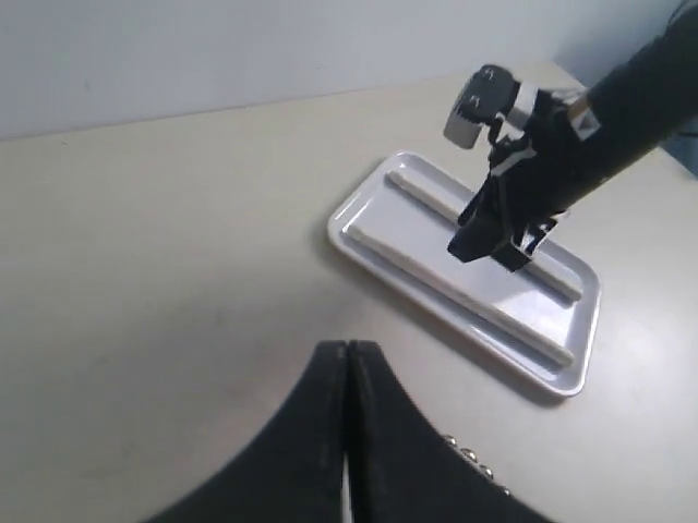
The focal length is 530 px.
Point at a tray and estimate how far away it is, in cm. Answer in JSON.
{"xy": [386, 211], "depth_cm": 53.9}
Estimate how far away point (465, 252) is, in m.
0.430
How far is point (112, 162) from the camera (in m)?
0.467
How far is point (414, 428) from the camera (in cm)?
8.1
